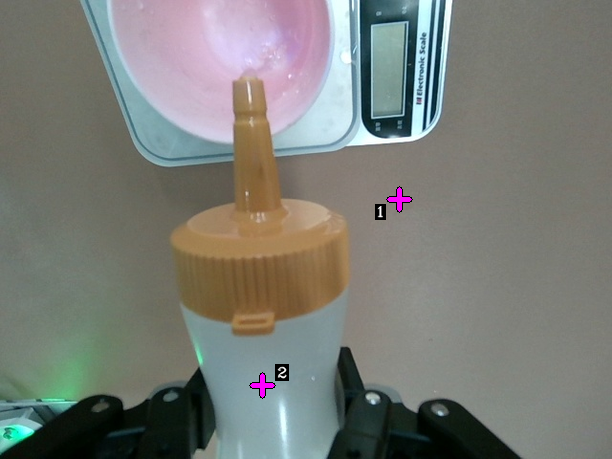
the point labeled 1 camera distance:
0.296m
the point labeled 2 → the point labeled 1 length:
0.224m
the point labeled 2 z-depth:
0.100m
